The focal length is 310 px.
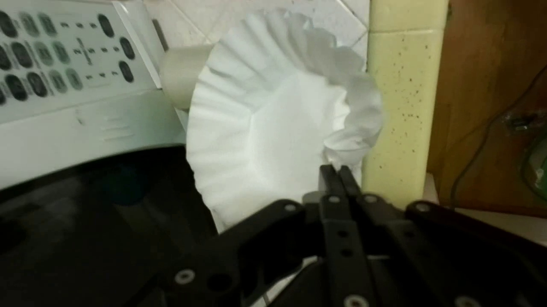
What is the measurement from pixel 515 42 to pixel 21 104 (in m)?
1.13

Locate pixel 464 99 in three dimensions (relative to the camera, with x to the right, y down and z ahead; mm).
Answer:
(590, -174, 986)

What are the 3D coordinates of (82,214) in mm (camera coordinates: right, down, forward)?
(-134, 42, 217)

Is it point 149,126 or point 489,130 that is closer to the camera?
point 149,126

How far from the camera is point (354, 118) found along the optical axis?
17.1 cm

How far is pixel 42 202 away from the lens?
7.54 inches

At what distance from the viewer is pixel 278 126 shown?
0.19 meters

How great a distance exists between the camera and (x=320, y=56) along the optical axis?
0.17 m

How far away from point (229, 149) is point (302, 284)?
0.415ft

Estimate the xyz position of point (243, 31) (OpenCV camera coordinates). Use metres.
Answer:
(-0.018, -0.069, 0.175)

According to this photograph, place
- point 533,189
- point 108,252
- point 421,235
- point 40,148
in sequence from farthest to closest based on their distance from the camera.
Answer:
point 533,189 → point 108,252 → point 40,148 → point 421,235

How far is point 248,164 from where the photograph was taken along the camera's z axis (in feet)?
0.66

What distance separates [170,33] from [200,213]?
0.19 metres

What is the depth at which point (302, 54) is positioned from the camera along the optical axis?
176 millimetres

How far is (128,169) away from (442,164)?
1.08 metres

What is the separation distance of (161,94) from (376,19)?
0.637ft

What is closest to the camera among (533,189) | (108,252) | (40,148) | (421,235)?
(421,235)

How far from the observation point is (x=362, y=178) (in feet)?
0.98

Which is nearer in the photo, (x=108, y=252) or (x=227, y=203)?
(x=227, y=203)

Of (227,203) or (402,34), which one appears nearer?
(227,203)

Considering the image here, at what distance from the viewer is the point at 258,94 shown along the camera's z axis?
7.61 inches

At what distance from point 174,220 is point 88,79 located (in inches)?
5.42

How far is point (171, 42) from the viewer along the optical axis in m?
0.33
